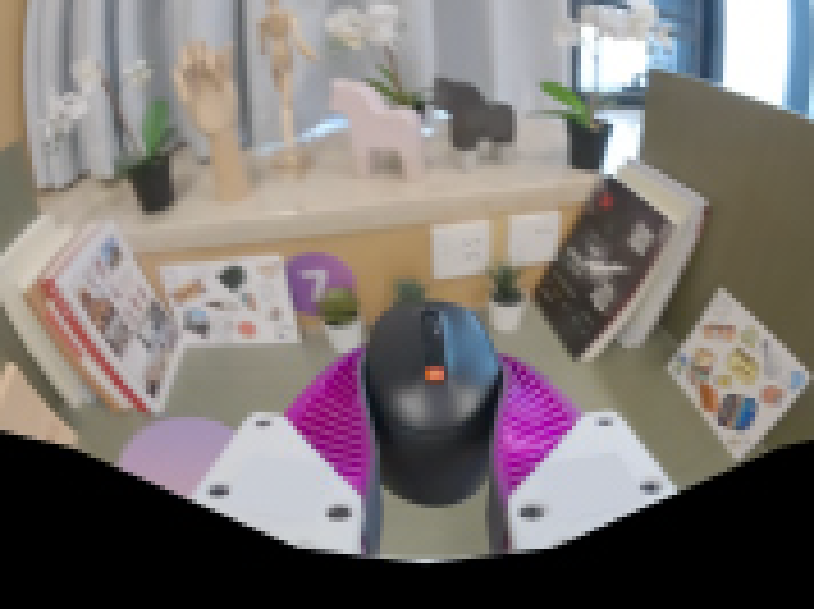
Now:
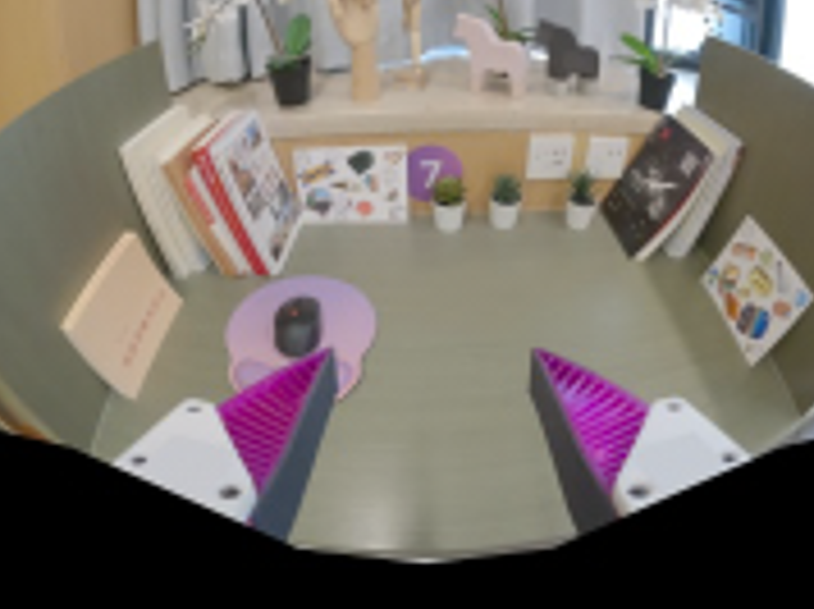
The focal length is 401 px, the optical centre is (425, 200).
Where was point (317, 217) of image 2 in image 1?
[200, 340]
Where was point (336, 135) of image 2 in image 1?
[199, 248]
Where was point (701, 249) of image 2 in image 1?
[665, 329]
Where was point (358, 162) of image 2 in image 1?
[231, 277]
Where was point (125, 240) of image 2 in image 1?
[9, 371]
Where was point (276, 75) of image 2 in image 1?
[133, 176]
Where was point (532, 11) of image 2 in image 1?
[433, 65]
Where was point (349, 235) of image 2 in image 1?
[238, 360]
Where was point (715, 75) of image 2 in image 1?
[665, 117]
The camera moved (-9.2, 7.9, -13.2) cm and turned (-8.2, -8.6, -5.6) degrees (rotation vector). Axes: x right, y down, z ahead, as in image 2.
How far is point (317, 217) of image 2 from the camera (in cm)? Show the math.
Match in image 1: (200, 340)
Lens distortion: too large to triangulate
Depth by eye ≈ 76.6 cm
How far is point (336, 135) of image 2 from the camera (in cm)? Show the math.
Match in image 1: (199, 248)
Lens distortion: too large to triangulate
Depth by eye ≈ 70.0 cm
